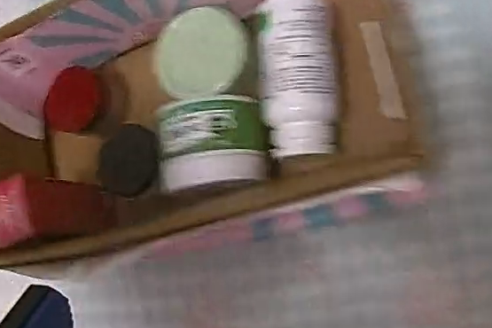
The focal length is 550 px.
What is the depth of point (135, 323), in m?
0.383
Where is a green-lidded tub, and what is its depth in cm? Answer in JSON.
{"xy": [203, 50], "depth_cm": 35.7}
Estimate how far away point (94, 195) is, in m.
0.374
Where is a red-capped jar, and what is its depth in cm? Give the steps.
Position in the image: (74, 97)
Opposite edges: (73, 133), (78, 67)
Size in pixels = sqrt((78 - 73)**2 + (133 - 67)**2) = 66 px
Actual size ~ 4.9 cm
Distance = focal length * actual size / size in pixels = 550 * 4.9 / 66 = 40.8 cm
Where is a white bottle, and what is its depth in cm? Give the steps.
Position in the image: (298, 74)
Opposite edges: (259, 79), (338, 75)
Size in pixels = sqrt((338 - 259)**2 + (79 - 75)**2) = 79 px
Actual size ~ 4.9 cm
Distance = focal length * actual size / size in pixels = 550 * 4.9 / 79 = 34.1 cm
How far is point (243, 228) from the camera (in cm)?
37.0
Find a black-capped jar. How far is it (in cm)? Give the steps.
Position in the image: (127, 160)
Opposite edges: (126, 198), (130, 124)
Size in pixels = sqrt((130 - 126)**2 + (198 - 124)**2) = 74 px
Actual size ~ 5.0 cm
Distance = focal length * actual size / size in pixels = 550 * 5.0 / 74 = 37.2 cm
